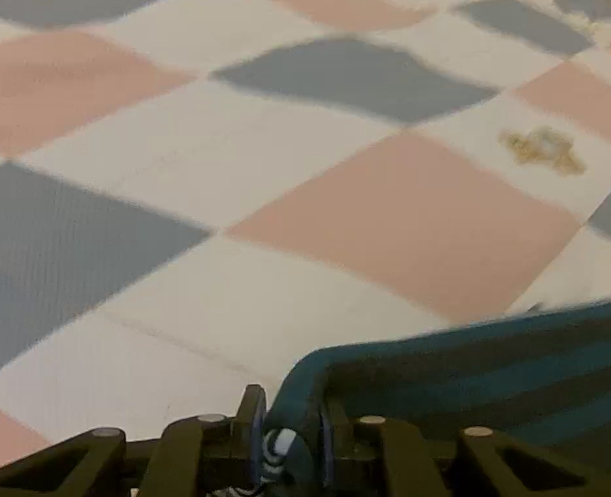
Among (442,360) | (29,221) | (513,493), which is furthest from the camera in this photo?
(29,221)

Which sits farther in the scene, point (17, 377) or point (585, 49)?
point (585, 49)

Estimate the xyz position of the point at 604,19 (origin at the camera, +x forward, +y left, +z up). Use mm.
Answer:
(574, -451, 354)

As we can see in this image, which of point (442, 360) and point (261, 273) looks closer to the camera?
point (442, 360)

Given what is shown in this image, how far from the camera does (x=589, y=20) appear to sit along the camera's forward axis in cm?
56.5

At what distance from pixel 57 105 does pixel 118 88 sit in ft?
0.139

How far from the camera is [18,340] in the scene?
193 millimetres

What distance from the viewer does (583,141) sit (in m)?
0.356

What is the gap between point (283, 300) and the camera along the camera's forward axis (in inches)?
8.75

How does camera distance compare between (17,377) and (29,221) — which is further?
(29,221)

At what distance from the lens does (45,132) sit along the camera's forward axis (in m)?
0.264

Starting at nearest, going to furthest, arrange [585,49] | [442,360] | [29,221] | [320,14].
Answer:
[442,360] → [29,221] → [320,14] → [585,49]

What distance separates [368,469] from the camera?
0.092m

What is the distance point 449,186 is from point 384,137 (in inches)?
2.06

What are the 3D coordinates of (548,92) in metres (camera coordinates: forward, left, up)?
(0.392, -0.223, 0.147)

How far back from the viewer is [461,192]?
286 mm

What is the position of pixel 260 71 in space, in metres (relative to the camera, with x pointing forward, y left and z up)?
(0.328, 0.031, 0.126)

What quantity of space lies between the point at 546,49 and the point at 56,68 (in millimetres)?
465

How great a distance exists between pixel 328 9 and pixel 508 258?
28.4 cm

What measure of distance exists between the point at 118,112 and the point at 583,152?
0.350 m

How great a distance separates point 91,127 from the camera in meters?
0.272

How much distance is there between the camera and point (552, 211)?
0.297m

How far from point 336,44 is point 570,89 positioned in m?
0.234
